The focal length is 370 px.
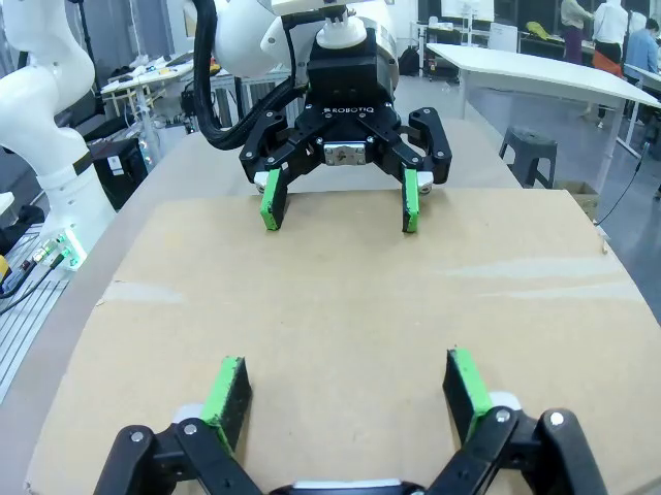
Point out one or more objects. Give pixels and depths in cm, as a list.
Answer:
- box (341, 298): 19.2 cm

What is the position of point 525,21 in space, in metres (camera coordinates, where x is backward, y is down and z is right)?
(-3.961, -3.269, 2.690)

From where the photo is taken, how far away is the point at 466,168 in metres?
0.522

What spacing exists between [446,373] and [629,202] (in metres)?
2.745

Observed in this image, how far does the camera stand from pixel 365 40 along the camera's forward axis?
0.253 metres

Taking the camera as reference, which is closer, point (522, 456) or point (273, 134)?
point (522, 456)

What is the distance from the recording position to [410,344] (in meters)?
0.156

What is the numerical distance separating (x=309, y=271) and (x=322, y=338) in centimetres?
6.3

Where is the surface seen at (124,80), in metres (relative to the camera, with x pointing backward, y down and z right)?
(-1.851, -1.065, -1.256)

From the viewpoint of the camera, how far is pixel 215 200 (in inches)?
11.31

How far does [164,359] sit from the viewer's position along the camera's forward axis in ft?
0.508

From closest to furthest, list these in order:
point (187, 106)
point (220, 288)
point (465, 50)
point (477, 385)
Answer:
point (477, 385) → point (220, 288) → point (465, 50) → point (187, 106)

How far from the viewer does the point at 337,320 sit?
0.169 meters

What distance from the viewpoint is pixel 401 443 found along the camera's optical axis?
12.2 centimetres

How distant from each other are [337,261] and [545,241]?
0.466ft

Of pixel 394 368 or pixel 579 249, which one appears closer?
pixel 394 368

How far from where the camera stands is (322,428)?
129mm

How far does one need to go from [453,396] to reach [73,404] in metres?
0.163
